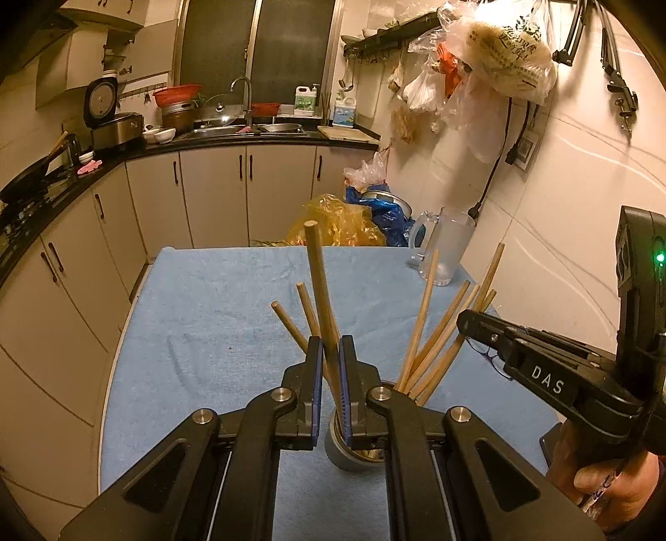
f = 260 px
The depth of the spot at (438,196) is 83.6 centimetres.
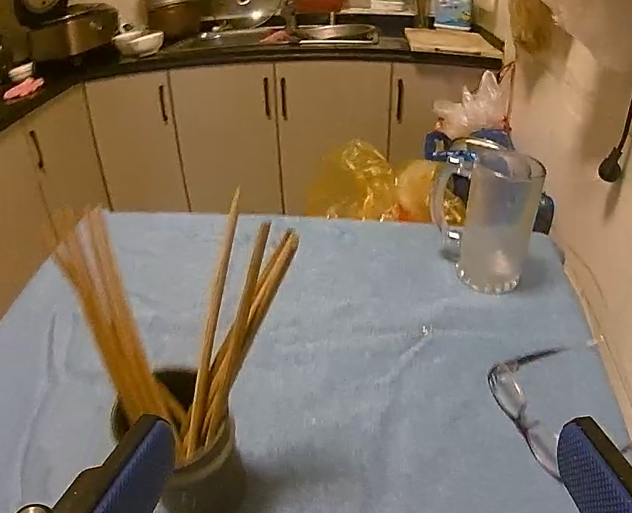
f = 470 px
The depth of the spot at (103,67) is 144.3 centimetres.
